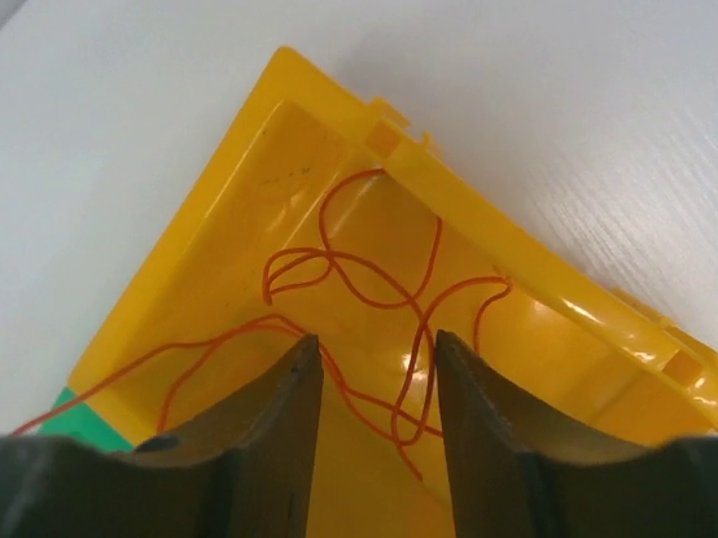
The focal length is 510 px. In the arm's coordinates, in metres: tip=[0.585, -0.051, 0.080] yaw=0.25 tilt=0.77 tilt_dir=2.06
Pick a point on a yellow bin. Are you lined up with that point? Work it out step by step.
Yellow bin: pixel (578, 342)
Where the gripper would land, going straight down: (411, 306)
Offset right in the image ≈ 0.064 m
Offset up in the image ≈ -0.011 m
Image right, in the arm's axes = (cos(yaw), sin(yaw)) = (cos(0.25), sin(0.25)) = (0.969, 0.247)
Image up, in the arm's axes = (-sin(yaw), cos(yaw)) = (-0.247, 0.969)
Move = offset right · image right + offset up · image up = 0.064 · (0.969, 0.247) + (-0.011) · (-0.247, 0.969) = (0.065, 0.005) m
New position = tip + move = (0.585, -0.051) + (0.065, 0.005) = (0.650, -0.046) m
Distance to move = √(0.065² + 0.005²) = 0.065 m
Lined up (within 0.02 m)? 0.065 ≥ 0.02, so no
